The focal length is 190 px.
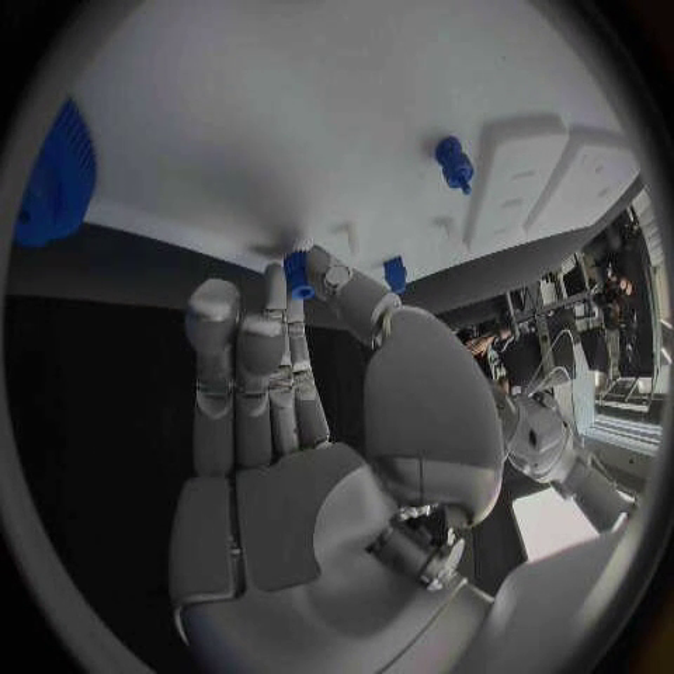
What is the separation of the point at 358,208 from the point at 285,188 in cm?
4.5

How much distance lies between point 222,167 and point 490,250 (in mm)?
261

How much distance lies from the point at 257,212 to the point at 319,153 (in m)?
0.042

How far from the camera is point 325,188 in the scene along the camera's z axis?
0.279ft

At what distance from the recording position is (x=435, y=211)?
109 millimetres

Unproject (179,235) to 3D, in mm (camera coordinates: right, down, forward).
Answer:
(-86, -45, 81)

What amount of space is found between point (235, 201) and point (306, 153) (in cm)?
4.0

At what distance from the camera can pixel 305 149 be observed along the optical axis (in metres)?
0.063

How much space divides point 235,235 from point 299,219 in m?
0.039

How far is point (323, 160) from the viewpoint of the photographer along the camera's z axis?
0.230 ft

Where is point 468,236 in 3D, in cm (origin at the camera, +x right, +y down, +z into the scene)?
(12.6, -7.3, 13.9)

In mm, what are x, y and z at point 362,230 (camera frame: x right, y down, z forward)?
(22, -58, 123)

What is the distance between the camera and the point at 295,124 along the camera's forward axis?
53mm

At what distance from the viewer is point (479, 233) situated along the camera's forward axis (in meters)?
0.130

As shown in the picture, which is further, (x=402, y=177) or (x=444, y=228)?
(x=444, y=228)

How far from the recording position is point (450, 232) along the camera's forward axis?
0.134 m

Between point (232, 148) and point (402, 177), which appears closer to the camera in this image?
point (232, 148)

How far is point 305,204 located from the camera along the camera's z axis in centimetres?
9.3

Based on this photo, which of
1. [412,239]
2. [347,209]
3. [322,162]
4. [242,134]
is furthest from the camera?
[412,239]

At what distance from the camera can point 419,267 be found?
0.196m

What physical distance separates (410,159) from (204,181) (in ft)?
0.313

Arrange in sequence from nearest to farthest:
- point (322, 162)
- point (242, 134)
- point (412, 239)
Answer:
point (242, 134) < point (322, 162) < point (412, 239)

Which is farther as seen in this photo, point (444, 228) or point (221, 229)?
point (444, 228)
